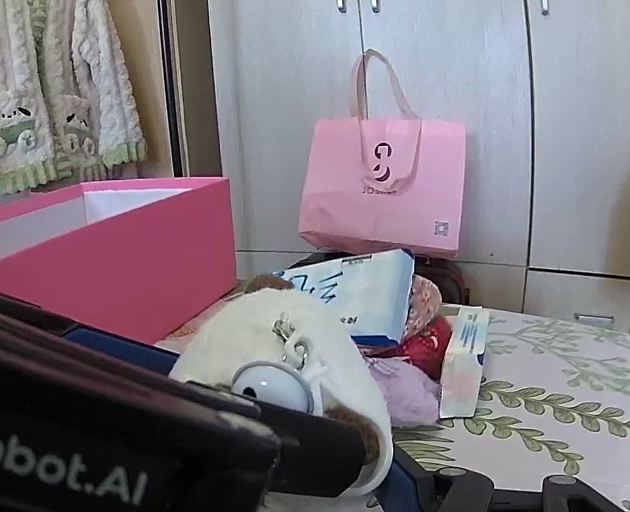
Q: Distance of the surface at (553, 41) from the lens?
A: Approximately 88.3cm.
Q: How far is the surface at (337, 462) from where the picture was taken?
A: Approximately 9.5cm.
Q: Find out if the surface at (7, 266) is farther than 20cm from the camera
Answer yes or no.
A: Yes.
